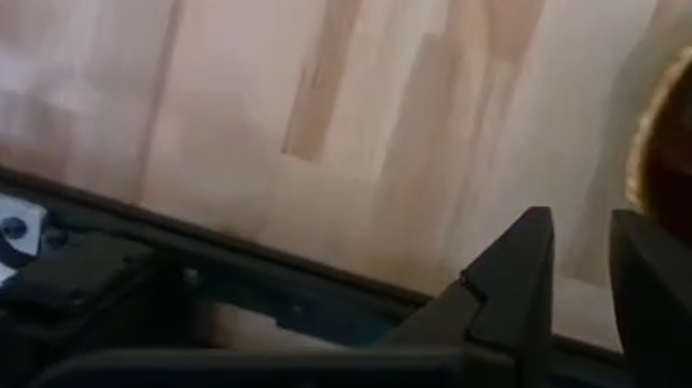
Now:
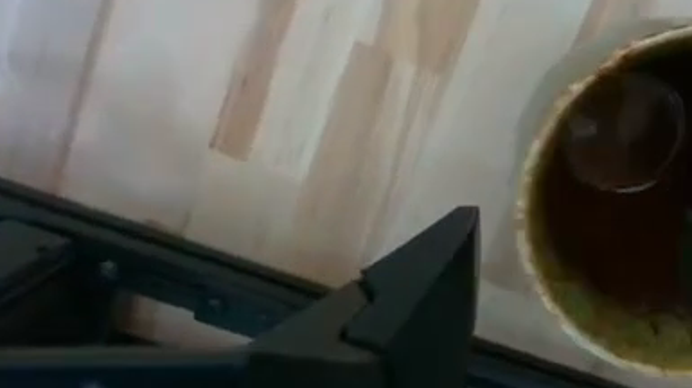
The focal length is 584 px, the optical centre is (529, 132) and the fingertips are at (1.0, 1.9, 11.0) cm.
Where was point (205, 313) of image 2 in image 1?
[288, 319]
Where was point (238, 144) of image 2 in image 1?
[310, 147]
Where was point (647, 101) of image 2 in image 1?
out of view
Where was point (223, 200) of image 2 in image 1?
[297, 205]
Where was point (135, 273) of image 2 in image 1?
[217, 282]
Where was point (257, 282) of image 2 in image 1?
[338, 288]
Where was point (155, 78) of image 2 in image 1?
[226, 84]
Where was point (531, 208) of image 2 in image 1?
[640, 191]
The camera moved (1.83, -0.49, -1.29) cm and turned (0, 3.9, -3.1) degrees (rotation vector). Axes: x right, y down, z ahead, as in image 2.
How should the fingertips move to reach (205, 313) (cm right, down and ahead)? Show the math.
Match in image 1: (288, 319)
Lens distortion: small
With the camera's turn undone = (288, 319) rotated by (0, -3.9, 3.1) degrees = (230, 310)
Shift in x = 230 - 205 = 25 px
Pixels from centre = 230 - 529 = -299 px
Depth = (focal length * move right - pixels from centre * move ahead) / shift = (584 * 1.83 - (-299) * (-1.29)) / 25 = (1068.72 - 385.71) / 25 = 683.01 / 25 = 27.3 cm
Right of the camera ≈ -15.3 cm
Down from the camera ≈ 8.6 cm
Offset = (right, down, depth) - fingertips = (-15.3, 8.6, 27.3) - (1.0, 1.9, 11.0) = (-16.3, 6.7, 16.3) cm
Between the fingers? no
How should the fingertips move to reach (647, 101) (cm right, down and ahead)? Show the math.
Match in image 1: out of view, so can't triangulate
Depth ≈ 27.4 cm
Right of the camera = (x - centre x) * depth / focal length = (647 - 529) * 27.4 / 584 = 5.5 cm
Down from the camera = (y - centre y) * depth / focal length = (101 - 132) * 27.4 / 584 = -1.5 cm
Offset = (right, down, depth) - fingertips = (5.5, -1.5, 27.4) - (1.0, 1.9, 11.0) = (4.5, -3.4, 16.4) cm
Between the fingers? no
